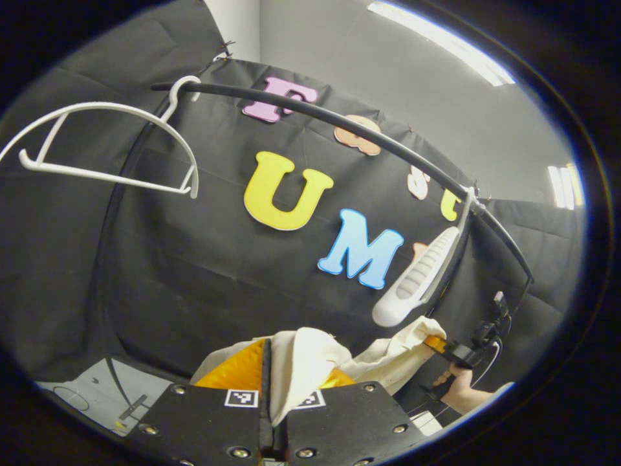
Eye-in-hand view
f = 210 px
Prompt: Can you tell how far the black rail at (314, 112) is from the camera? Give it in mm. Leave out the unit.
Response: 227

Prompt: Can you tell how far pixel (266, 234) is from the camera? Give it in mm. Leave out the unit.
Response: 801

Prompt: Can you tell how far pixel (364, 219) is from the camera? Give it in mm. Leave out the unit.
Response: 903

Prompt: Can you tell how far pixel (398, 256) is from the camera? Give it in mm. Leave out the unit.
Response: 962

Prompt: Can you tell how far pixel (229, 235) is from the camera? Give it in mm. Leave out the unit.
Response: 754

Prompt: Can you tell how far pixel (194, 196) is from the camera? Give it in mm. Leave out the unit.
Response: 399

